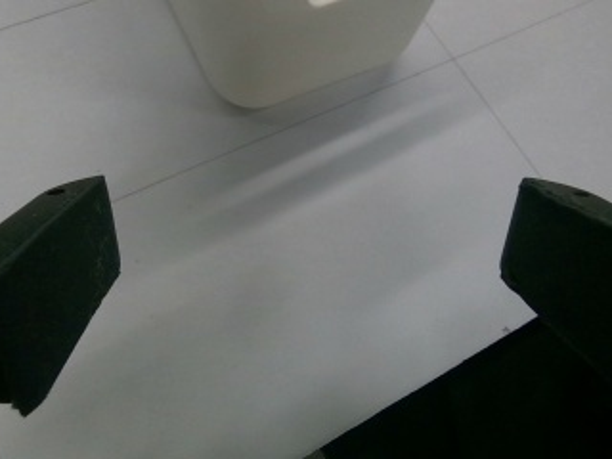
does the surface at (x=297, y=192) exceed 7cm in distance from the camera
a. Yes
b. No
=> a
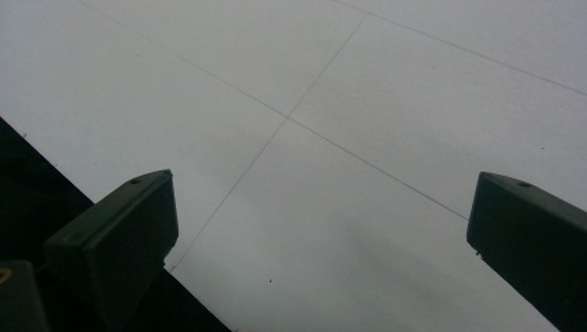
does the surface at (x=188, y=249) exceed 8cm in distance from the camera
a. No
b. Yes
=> b
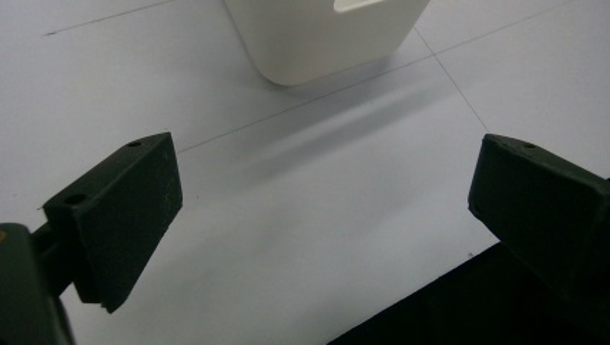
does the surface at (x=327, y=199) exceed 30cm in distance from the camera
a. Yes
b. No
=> b
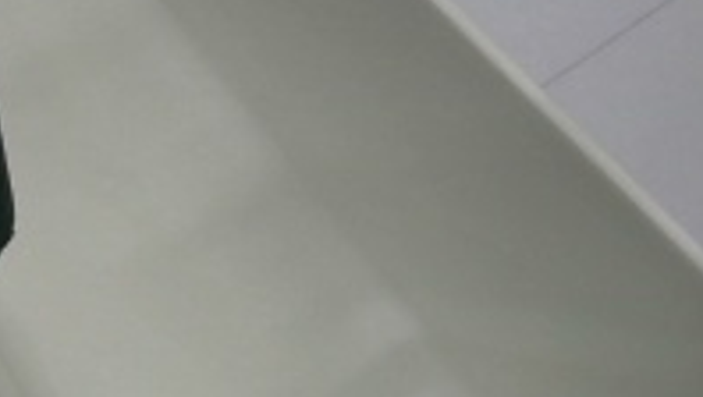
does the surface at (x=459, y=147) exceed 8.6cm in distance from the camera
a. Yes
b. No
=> a
